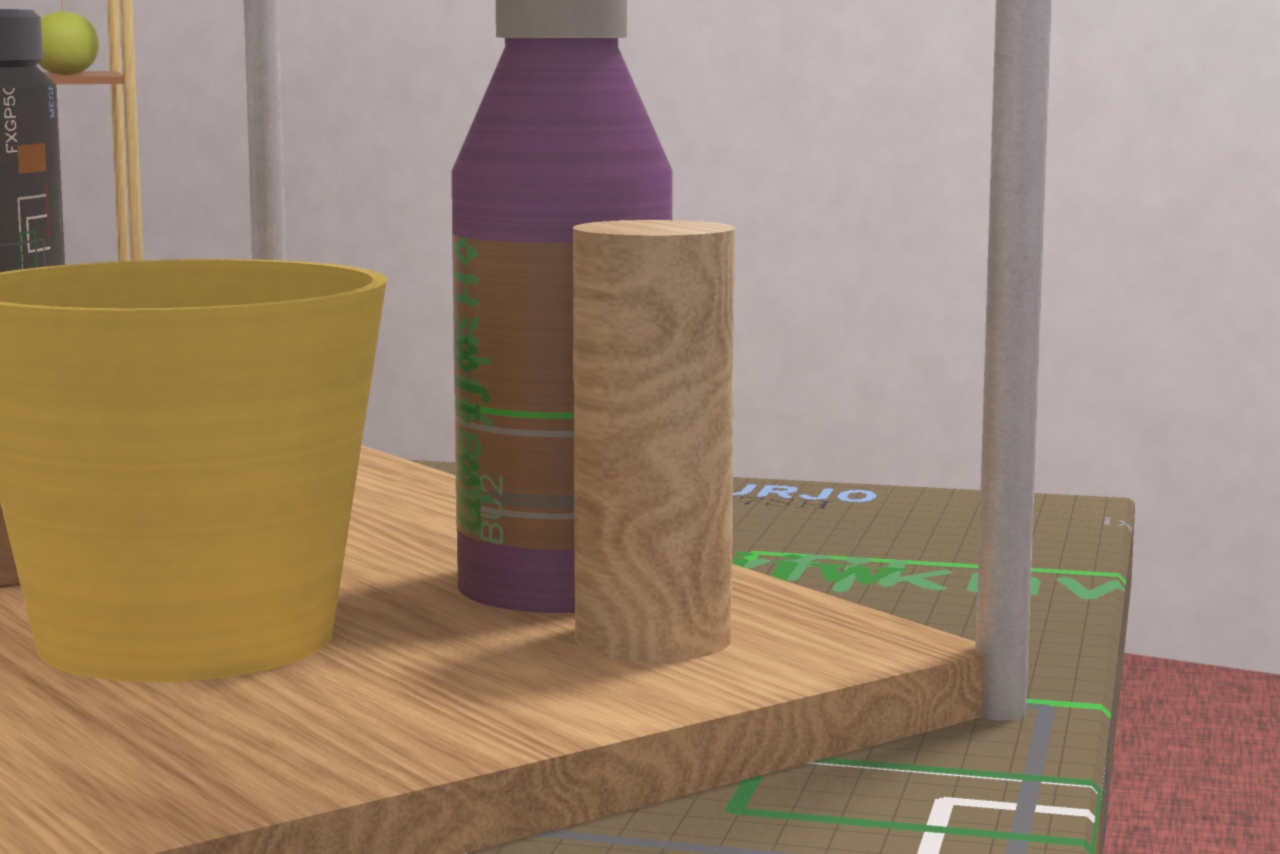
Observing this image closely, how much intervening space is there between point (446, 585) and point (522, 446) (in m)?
0.049

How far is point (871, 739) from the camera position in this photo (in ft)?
1.453

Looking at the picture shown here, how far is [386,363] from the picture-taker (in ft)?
10.462

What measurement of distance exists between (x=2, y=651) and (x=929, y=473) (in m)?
2.400

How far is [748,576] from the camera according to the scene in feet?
1.717

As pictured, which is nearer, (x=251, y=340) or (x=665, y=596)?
(x=251, y=340)

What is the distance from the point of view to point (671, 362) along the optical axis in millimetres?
442

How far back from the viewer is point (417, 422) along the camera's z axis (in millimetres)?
3180

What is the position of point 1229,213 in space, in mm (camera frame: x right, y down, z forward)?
(703, -255, 2567)

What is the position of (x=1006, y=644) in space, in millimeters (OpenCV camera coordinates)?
(78, 46, 456)

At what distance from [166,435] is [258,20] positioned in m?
0.313

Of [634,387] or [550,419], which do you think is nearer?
[634,387]

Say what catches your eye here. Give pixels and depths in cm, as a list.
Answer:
- cylinder (653, 437): 44.4 cm
- bottle (516, 283): 47.8 cm

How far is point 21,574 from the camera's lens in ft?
1.473

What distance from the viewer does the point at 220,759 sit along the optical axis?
0.393 m

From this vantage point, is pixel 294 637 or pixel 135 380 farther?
pixel 294 637

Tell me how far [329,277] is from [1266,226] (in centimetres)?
222.7

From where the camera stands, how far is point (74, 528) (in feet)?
1.411
